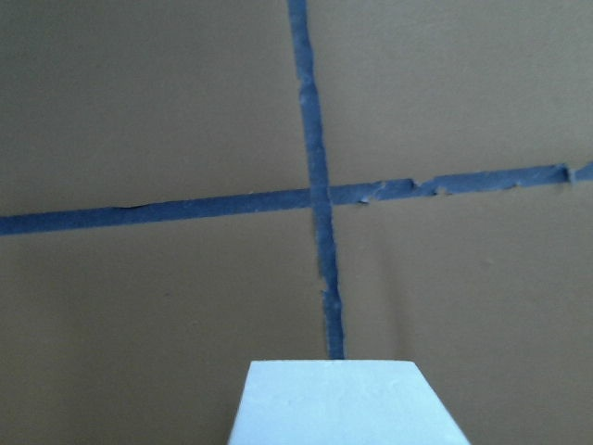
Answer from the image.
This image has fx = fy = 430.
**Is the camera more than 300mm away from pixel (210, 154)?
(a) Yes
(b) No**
(b)

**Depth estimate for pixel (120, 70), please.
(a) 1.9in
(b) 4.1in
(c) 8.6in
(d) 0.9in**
(c)

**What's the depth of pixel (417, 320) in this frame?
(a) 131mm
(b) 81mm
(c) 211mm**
(c)

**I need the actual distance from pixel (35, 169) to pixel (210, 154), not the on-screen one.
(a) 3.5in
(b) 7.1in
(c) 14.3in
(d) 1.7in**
(a)

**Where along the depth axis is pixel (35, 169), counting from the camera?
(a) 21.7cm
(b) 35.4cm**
(a)

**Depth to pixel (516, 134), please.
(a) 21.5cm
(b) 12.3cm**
(a)

